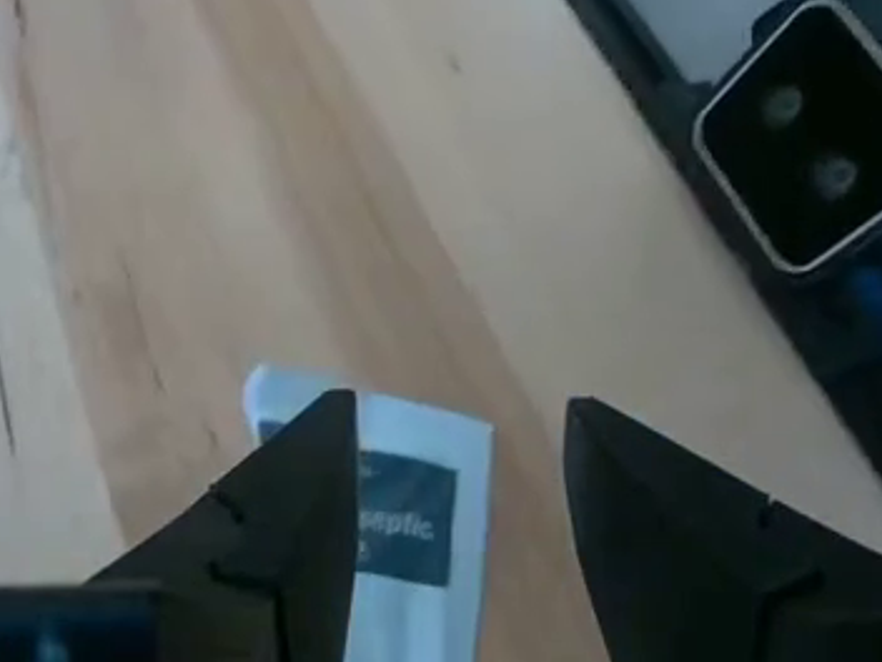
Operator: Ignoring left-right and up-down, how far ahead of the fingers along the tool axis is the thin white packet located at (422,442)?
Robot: The thin white packet located at (422,442): 1.1 in.
